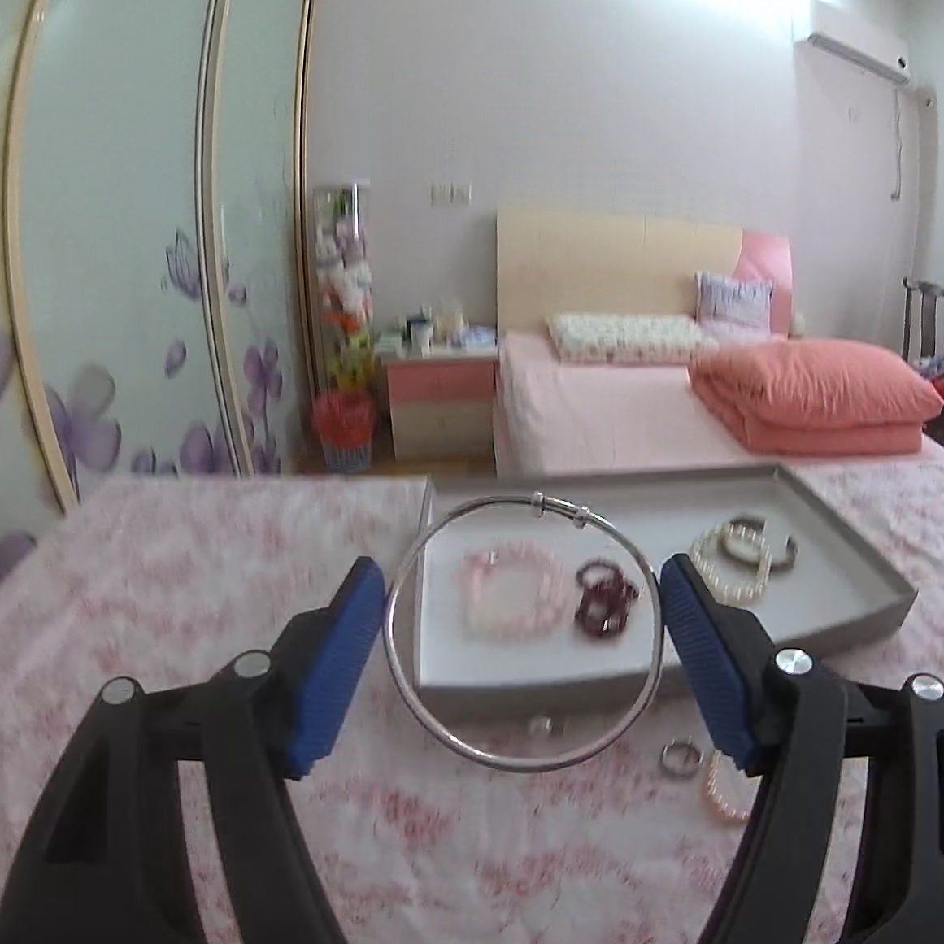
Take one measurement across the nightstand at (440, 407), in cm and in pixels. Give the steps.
Real size ≈ 46.5 cm
Opposite edges: (438, 348), (443, 457)
Size in the image = √((443 − 438)² + (457 − 348)²) = 109 px
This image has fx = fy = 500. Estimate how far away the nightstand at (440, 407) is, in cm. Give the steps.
Depth = focal length × real size / size in the image = 500 × 46.5 / 109 = 213.3 cm
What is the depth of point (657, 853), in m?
0.159
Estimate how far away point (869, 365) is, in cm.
120.4
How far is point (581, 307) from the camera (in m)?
2.201
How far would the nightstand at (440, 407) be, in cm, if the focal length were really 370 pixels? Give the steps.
Depth = focal length × real size / size in the image = 370 × 46.5 / 109 = 157.8 cm
